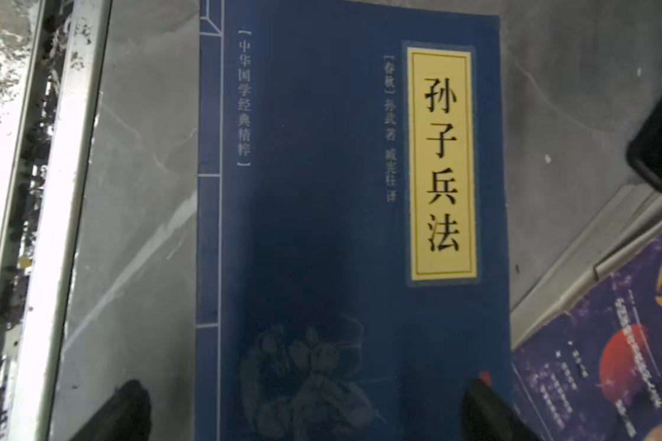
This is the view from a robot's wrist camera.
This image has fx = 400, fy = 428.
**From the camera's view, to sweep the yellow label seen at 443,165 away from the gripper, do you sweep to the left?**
no

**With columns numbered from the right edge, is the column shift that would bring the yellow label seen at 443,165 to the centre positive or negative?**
positive

